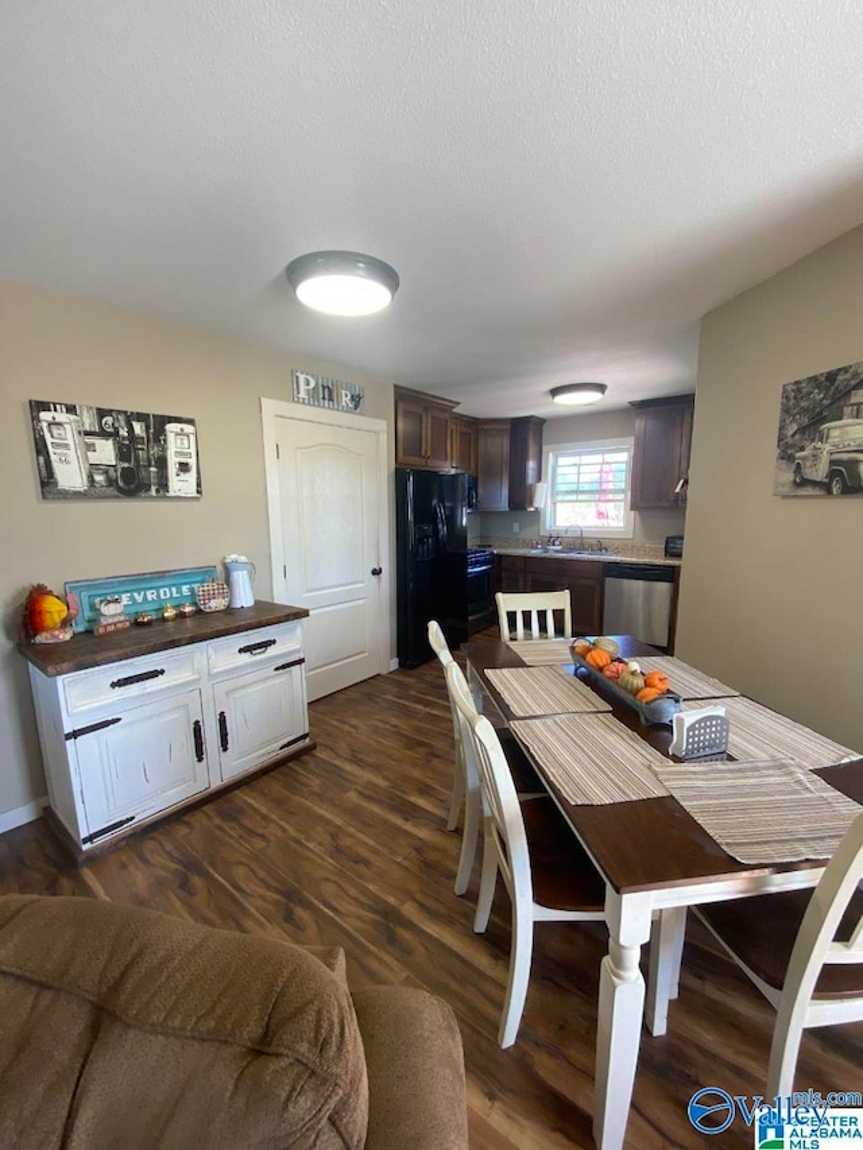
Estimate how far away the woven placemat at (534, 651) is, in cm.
211.6
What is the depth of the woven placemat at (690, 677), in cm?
179.1
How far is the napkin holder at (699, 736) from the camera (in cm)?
126.4
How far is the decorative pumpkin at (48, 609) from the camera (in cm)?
200.2
